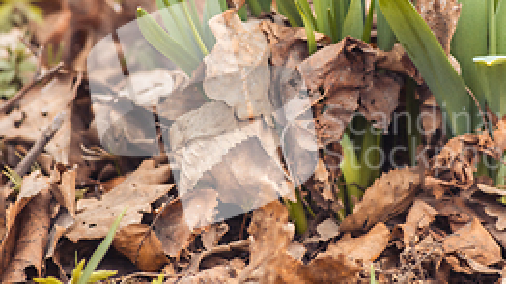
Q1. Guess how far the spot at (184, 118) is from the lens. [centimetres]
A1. 40.0

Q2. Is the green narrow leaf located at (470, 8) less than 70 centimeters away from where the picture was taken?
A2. yes

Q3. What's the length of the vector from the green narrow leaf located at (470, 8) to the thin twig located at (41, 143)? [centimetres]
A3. 20.0

